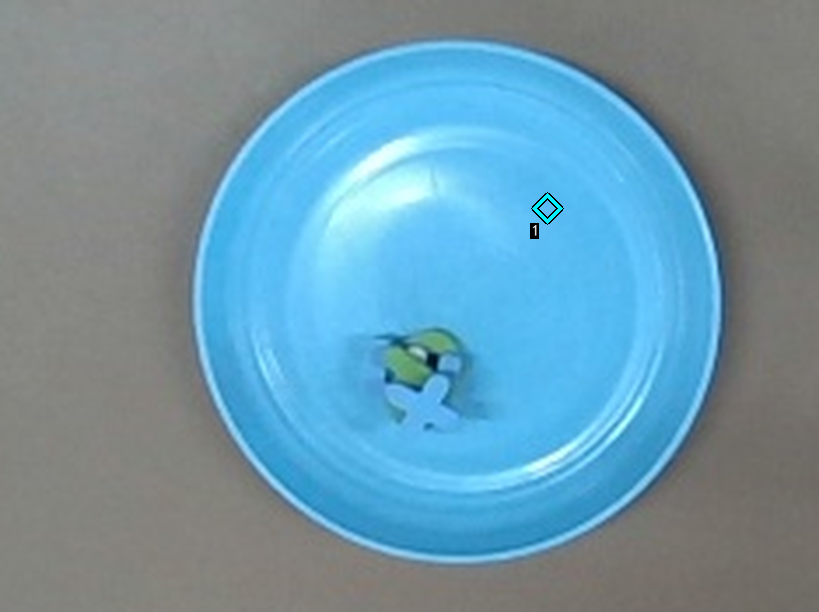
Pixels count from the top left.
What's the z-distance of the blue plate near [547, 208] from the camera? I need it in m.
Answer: I'd say 0.529 metres.
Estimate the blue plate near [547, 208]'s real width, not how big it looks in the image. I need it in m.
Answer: 0.201 metres, roughly.
